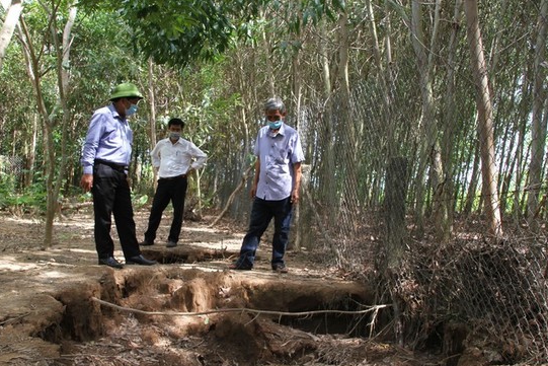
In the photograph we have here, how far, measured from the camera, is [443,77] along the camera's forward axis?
3.87m

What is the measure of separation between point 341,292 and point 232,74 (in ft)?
34.4

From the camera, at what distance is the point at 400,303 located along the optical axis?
4250 millimetres

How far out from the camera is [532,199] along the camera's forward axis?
3233mm

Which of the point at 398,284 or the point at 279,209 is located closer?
the point at 398,284

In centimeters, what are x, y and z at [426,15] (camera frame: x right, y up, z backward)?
(257, 281, -894)

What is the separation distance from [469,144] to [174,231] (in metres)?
3.83

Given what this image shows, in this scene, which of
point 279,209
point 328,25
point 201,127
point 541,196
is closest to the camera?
point 541,196

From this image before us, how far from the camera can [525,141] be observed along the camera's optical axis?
3.36m

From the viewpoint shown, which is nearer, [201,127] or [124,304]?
[124,304]

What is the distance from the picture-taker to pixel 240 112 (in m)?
14.7

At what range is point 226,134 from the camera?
54.7 feet

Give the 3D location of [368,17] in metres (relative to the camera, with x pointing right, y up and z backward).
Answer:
(1.37, 2.40, -7.70)

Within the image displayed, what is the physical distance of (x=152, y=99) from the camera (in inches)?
474

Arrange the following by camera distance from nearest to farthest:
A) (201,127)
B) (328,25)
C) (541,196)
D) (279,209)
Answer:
1. (541,196)
2. (279,209)
3. (328,25)
4. (201,127)

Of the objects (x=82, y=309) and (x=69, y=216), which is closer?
(x=82, y=309)

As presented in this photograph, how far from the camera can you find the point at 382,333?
4.30 meters

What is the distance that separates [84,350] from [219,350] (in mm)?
1094

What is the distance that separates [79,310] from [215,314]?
1155mm

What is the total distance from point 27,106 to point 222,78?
8.01 metres

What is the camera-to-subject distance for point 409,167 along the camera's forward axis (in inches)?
167

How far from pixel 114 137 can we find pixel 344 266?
2.62m

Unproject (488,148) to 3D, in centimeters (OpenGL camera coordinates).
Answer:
(141, 23, -350)
